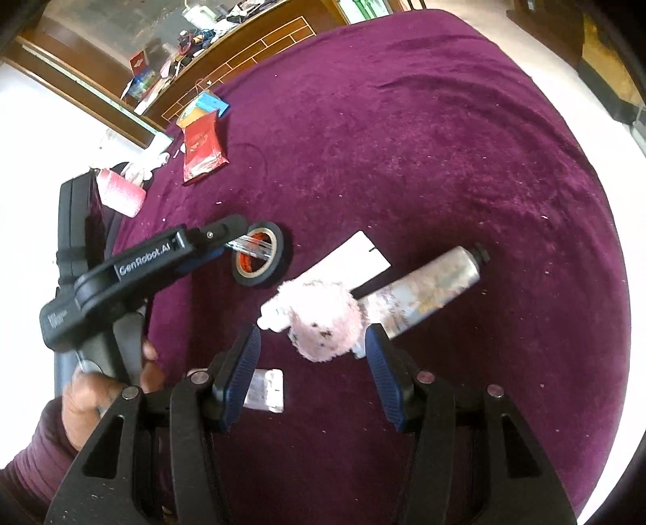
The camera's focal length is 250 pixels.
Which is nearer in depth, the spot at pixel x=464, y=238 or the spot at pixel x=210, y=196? the spot at pixel x=464, y=238
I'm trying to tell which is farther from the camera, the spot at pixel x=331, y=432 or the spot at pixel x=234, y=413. the spot at pixel x=331, y=432
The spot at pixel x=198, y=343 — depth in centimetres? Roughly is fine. ~24 centimeters
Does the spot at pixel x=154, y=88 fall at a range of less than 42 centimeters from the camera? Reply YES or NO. NO
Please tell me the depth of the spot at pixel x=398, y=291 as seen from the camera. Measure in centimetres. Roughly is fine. ~14 centimeters
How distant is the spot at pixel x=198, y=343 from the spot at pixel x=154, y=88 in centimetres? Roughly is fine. ~143 centimeters
